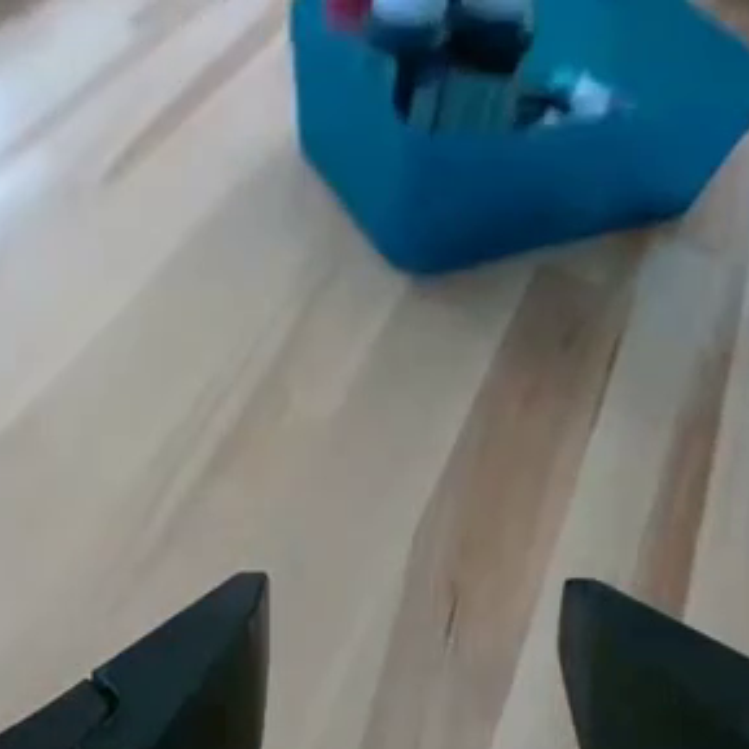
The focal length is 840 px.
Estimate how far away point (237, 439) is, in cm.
28.2
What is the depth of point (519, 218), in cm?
33.7
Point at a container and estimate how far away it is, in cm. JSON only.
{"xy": [555, 180], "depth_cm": 32.6}
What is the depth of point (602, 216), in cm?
36.4
